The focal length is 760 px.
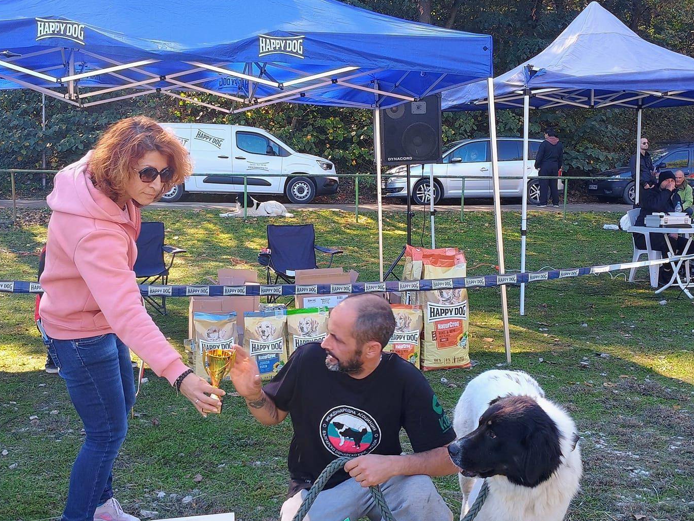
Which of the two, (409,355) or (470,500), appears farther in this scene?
(409,355)

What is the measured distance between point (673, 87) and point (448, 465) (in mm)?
6632

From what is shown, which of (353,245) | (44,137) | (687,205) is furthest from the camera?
(44,137)

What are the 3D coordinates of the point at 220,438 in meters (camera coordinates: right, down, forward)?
(-0.75, 1.06, 4.54)

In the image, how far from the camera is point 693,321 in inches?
306

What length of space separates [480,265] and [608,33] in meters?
3.52

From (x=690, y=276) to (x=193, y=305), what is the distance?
657 cm

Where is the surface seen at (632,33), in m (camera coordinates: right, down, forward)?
(3.50, -2.78, 9.21)

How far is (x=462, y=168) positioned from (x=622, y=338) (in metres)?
9.38

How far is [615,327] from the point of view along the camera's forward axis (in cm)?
749

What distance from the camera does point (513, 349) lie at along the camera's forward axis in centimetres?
657

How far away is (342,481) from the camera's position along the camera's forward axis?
2775mm

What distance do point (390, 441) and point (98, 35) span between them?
3672 millimetres

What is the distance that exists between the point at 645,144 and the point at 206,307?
873cm

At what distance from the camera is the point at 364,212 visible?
14783mm

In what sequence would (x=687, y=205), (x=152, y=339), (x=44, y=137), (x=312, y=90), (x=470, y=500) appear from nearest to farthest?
(x=152, y=339), (x=470, y=500), (x=312, y=90), (x=687, y=205), (x=44, y=137)

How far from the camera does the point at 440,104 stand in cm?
849

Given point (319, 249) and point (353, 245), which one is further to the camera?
point (353, 245)

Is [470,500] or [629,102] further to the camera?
[629,102]

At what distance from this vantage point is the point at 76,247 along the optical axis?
2.54 metres

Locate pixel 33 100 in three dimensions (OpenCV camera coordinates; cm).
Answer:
(-755, -384, 1819)

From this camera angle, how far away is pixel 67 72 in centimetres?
714

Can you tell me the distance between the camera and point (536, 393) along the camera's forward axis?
3124 mm
